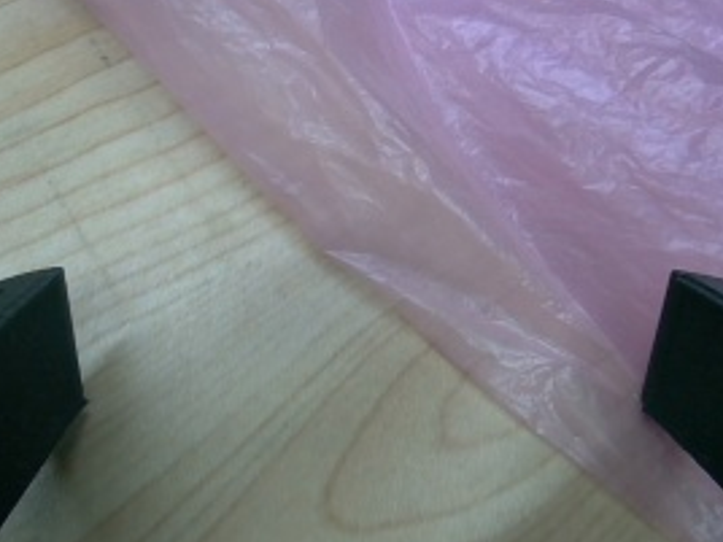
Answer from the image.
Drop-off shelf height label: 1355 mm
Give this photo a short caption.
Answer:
Crinkled plastic on a wooden surface
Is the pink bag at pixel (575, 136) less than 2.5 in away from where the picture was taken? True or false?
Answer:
False.
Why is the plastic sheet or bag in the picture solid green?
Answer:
It isn't green; the thin plastic is pink and partly see-through.
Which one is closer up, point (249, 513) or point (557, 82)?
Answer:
Point (249, 513).
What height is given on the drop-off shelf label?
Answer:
The label gives a height of 1355 mm.
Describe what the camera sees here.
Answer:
A thin, wrinkled piece of pinkish plastic lies across the upper right of a pale wooden surface with visible grain. The dark tips of the gripper show at the left and right edges of the view.
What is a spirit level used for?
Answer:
A spirit level is used to check whether a surface is perfectly horizontal or vertical.
